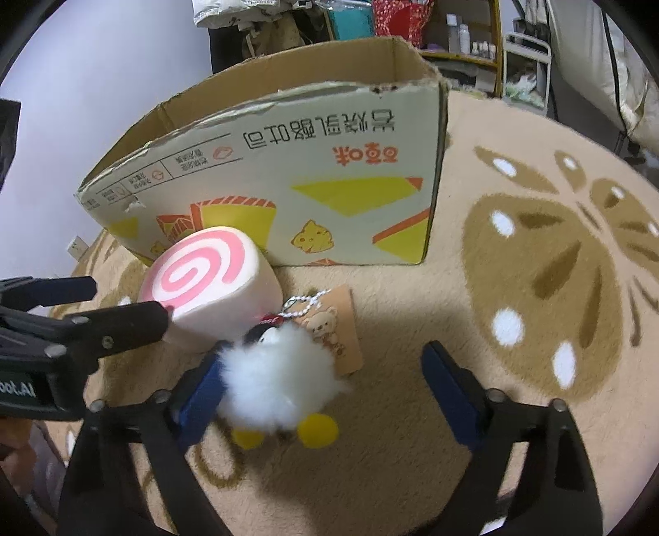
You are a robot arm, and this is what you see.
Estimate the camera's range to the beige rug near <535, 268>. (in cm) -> Roughly 12.6 centimeters.
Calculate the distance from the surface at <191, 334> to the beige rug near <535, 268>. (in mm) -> Around 211 millimeters, point to point.
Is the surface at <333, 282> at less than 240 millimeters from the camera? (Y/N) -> Y
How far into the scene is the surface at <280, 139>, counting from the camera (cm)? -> Around 8.5 centimeters.
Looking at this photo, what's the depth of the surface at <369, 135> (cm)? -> It's about 8.1 centimeters away.
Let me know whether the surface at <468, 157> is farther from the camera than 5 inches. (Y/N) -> Y
